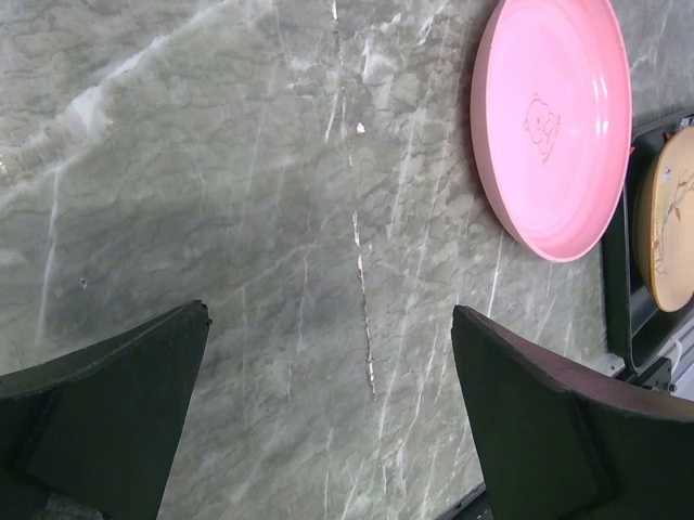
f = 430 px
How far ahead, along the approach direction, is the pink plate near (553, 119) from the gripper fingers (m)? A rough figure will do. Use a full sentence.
Ignoring sideways offset, the pink plate near (553, 119) is ahead of the fingertips along the approach axis by 0.21m.
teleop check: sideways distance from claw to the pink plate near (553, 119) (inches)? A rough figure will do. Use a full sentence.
The lateral offset of the pink plate near (553, 119) from the gripper fingertips is 6in to the right.
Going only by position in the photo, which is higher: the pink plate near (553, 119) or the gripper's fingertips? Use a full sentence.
In the photo, the pink plate near (553, 119) appears higher than the gripper's fingertips.
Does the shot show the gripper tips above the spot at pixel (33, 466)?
Yes.
